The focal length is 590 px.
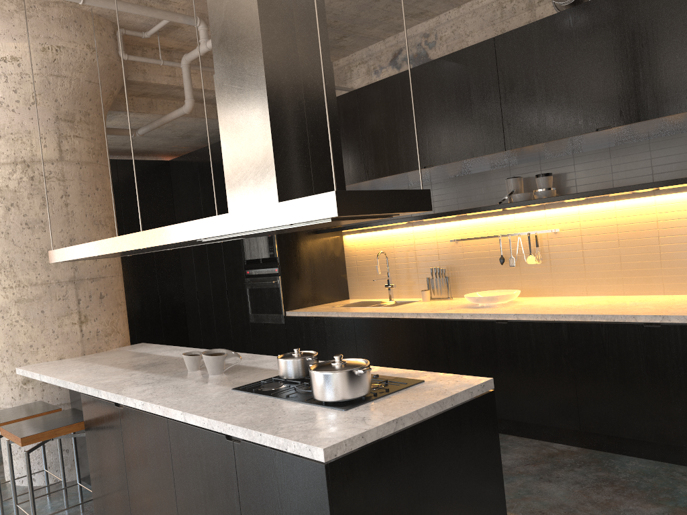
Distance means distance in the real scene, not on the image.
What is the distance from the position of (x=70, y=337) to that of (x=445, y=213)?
3403 mm

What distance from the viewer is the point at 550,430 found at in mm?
4369

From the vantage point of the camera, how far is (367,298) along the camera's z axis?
702 cm

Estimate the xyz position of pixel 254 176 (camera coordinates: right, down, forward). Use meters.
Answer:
(-0.38, -0.35, 2.55)

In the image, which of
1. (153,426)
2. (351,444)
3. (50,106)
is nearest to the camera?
(351,444)

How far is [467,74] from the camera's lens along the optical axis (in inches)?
181

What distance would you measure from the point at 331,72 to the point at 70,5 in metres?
2.99

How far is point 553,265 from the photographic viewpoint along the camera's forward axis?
5.30 metres

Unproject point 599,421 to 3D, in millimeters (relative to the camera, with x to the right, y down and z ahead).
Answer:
(1755, 1125, 4080)

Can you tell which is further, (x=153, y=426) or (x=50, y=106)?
(x=50, y=106)

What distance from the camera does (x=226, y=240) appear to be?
3483mm

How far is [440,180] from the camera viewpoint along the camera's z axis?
6107 millimetres

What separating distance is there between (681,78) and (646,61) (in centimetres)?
24

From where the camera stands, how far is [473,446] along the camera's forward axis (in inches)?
97.6

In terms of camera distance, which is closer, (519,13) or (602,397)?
(602,397)

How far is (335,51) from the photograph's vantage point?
6734 millimetres

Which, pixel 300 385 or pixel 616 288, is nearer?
pixel 300 385

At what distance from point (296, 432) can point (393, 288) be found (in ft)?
14.5

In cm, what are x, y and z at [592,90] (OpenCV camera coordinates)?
(164, -110, 391)

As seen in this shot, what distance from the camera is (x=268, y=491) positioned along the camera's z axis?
85.3 inches

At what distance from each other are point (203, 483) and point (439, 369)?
289 cm

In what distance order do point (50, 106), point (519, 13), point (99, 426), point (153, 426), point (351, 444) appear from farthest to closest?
point (519, 13)
point (50, 106)
point (99, 426)
point (153, 426)
point (351, 444)

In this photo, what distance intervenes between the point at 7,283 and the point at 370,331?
306cm
